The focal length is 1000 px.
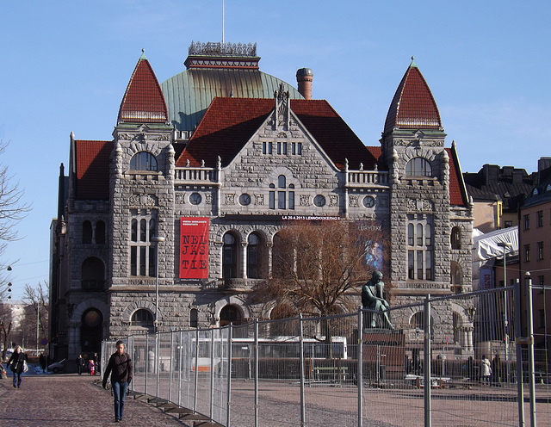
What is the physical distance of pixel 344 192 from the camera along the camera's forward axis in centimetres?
6931

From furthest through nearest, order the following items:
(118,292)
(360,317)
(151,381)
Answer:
(118,292) → (151,381) → (360,317)

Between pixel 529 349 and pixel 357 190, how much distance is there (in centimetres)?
5829

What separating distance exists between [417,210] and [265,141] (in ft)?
38.1

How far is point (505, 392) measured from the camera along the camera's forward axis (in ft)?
41.0

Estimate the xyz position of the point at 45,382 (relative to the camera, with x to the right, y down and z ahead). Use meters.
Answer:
(-11.72, 8.61, 50.97)

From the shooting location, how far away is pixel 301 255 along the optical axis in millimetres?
63438

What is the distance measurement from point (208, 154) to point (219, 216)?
16.7 ft

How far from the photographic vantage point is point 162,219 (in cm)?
6775

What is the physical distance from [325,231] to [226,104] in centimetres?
1601

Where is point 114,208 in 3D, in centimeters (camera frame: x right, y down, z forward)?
(-1085, -32, 6769)

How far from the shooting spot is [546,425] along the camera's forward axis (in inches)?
536

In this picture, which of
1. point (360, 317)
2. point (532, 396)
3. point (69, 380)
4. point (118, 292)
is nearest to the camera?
point (532, 396)

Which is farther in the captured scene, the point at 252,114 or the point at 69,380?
the point at 252,114

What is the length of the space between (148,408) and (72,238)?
4504 centimetres

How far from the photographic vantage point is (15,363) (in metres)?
40.4

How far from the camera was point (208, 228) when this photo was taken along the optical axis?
224 feet

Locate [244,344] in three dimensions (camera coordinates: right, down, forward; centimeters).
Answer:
(-70, 300, 2289)

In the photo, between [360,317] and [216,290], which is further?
[216,290]

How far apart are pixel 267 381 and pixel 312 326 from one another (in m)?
3.38

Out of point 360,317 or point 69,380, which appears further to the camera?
point 69,380

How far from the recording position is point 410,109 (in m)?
71.6

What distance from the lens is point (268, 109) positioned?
74750 millimetres
